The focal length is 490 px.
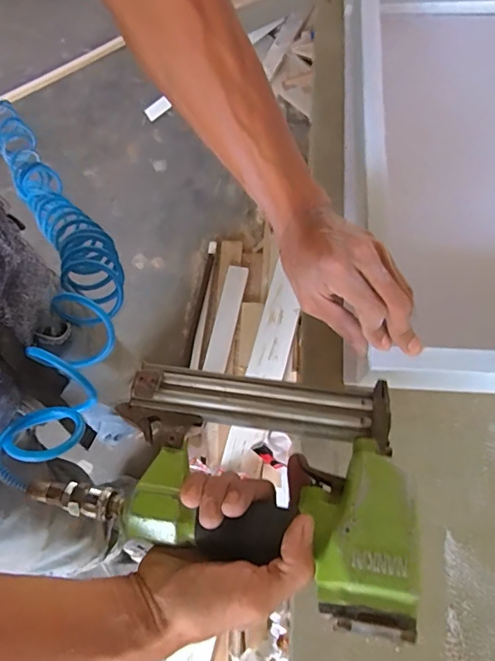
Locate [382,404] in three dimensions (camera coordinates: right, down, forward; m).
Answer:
(0.102, 0.056, 0.370)

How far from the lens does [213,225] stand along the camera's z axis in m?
1.436

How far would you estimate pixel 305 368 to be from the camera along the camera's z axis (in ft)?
1.516

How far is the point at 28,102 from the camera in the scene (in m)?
1.553

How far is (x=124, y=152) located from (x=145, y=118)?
0.140 meters

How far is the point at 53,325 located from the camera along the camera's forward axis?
1.700 feet

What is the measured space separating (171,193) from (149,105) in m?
0.306

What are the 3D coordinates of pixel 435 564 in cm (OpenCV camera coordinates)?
(15.5, 19.2, 40.1)

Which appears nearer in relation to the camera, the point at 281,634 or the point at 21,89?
the point at 281,634

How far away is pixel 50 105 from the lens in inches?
61.31

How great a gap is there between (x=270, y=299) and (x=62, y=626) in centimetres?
102.0

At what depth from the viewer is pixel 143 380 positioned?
1.300 ft

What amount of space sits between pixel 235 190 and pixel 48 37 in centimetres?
88.7

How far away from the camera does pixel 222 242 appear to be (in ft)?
4.446

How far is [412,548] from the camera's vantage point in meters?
0.301

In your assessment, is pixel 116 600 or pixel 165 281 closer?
pixel 116 600

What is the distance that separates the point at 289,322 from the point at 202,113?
0.870 meters

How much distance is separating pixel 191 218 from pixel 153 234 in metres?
0.127

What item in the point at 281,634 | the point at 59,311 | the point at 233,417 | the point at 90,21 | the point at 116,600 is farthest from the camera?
the point at 90,21

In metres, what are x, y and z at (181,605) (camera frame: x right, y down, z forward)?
(-0.039, 0.165, 0.292)

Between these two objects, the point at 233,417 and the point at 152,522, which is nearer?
the point at 152,522

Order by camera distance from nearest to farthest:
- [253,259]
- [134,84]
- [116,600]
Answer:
1. [116,600]
2. [253,259]
3. [134,84]

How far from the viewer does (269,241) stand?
52.17 inches
